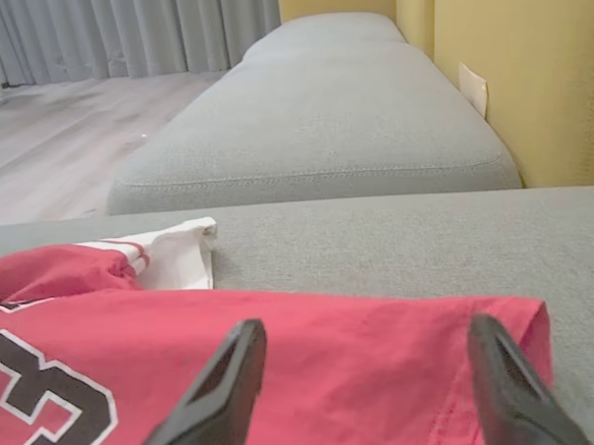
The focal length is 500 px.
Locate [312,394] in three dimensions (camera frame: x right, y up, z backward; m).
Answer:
(0.006, -0.068, -0.193)

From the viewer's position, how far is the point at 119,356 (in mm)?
216

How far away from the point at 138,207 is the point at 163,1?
134.07 inches

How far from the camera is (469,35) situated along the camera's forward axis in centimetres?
102.7

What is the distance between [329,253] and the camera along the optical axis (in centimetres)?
33.9

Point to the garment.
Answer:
(319,376)

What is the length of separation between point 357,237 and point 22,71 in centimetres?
424.9

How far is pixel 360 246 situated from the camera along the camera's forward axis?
0.344 metres

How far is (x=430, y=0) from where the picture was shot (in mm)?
1565

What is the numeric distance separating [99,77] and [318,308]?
4087 millimetres

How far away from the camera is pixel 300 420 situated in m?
0.185

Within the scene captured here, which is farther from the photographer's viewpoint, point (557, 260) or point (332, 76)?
point (332, 76)

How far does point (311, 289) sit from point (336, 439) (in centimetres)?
12.3

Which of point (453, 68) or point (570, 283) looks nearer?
point (570, 283)

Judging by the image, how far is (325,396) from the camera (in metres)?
0.192

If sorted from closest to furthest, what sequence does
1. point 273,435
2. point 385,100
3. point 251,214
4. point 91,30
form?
point 273,435 < point 251,214 < point 385,100 < point 91,30

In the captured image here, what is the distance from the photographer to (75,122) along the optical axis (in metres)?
2.668

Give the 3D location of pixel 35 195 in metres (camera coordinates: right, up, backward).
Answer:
(-0.829, 0.080, -1.723)
